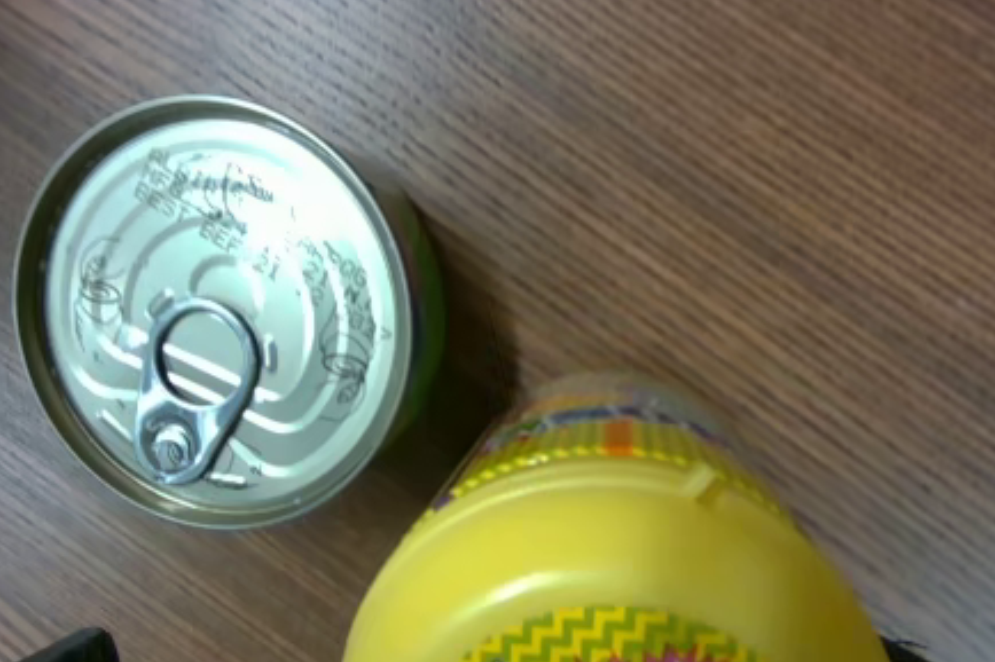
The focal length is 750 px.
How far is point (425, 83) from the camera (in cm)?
14.9
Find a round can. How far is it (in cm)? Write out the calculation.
Position in the image: (228, 282)
Endpoints: (38, 199), (395, 427)
Span in pixels = sqrt((395 - 38)^2 + (427 - 199)^2) = 424 px
Physical span ≈ 7.6 cm
Distance = focal length * physical span / span in pixels = 750 * 7.6 / 424 = 13.4 cm
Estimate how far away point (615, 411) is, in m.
0.102
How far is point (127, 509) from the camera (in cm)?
17.7
